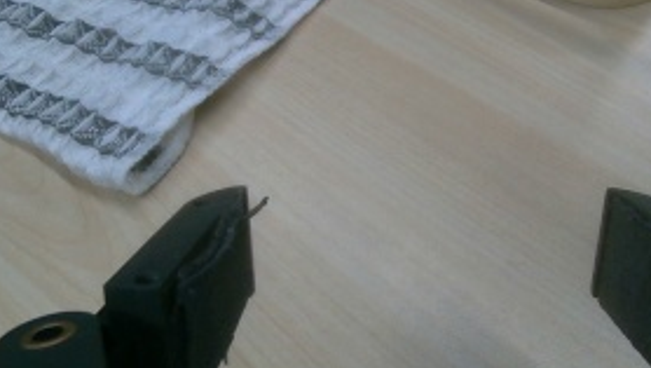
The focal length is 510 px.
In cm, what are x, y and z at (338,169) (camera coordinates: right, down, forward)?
(0.5, -0.5, 17.1)

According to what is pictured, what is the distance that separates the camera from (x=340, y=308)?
144 mm

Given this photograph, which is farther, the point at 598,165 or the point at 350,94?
the point at 350,94

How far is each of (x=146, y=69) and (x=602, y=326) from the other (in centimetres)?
17.7

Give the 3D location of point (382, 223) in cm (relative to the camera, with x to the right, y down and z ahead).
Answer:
(1.8, 1.2, 15.7)

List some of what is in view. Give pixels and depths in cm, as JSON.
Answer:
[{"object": "cloth", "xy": [80, 31], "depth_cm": 22.2}]

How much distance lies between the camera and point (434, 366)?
0.431 feet

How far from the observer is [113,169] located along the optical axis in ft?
0.571

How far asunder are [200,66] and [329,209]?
0.075 metres

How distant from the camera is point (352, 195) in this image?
0.165 meters

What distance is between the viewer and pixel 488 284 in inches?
5.56

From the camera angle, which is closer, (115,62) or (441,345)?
(441,345)

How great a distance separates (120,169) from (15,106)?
6.4cm

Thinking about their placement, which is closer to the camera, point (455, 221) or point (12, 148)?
point (455, 221)

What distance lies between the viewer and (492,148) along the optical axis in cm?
16.7

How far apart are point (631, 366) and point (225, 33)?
0.576 feet

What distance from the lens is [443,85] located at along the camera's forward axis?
7.31 inches

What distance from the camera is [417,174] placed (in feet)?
0.543
